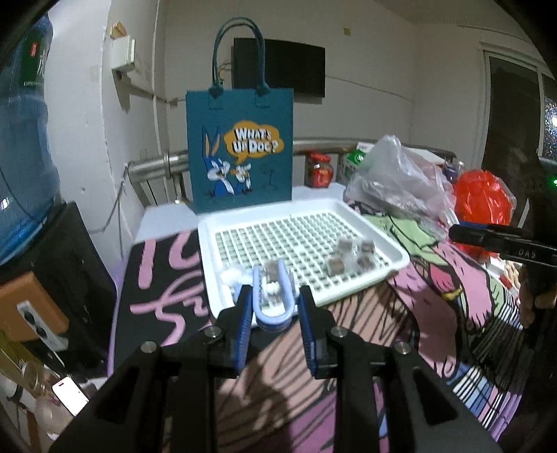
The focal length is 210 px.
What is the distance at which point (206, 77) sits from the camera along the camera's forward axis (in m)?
1.167

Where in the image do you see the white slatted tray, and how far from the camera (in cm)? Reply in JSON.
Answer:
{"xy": [390, 249], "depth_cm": 34.4}

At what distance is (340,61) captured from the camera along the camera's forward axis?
1.379 m

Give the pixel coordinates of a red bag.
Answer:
(482, 198)

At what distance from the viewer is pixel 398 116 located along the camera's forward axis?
1872 millimetres

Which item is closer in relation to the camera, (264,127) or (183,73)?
(264,127)

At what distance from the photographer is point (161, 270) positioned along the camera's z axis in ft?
1.062

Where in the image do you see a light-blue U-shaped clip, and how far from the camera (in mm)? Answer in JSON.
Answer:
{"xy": [275, 320], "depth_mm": 105}

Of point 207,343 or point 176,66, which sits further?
point 176,66

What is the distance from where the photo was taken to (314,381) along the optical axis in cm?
18.9

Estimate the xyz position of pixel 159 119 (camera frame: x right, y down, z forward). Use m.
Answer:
(-0.615, -0.615, 0.891)

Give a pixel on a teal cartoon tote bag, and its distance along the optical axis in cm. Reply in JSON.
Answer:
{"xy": [240, 150], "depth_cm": 47.5}

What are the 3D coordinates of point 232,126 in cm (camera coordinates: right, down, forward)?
(-10.0, -25.0, 44.1)

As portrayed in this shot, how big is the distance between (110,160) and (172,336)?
0.376m

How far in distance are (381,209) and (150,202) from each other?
0.731 m

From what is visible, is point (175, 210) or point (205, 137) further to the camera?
point (175, 210)

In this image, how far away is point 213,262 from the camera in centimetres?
31.4

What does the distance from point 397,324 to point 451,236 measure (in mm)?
144

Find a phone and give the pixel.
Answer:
(69, 393)

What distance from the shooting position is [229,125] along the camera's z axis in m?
0.437

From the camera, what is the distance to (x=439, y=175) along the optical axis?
0.407 meters

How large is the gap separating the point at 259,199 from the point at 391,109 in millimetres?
2233
